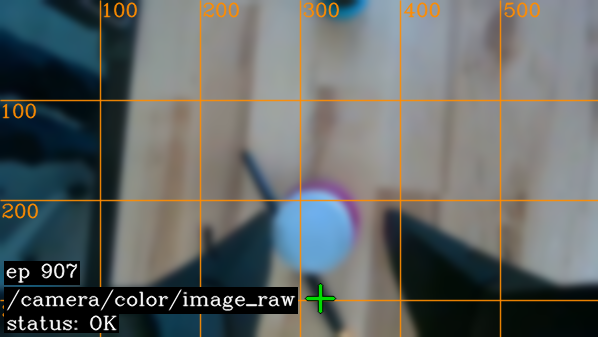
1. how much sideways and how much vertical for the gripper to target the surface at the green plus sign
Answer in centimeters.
left by 0.0 cm / down by 8.9 cm
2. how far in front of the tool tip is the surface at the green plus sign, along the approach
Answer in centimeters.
5.5 cm
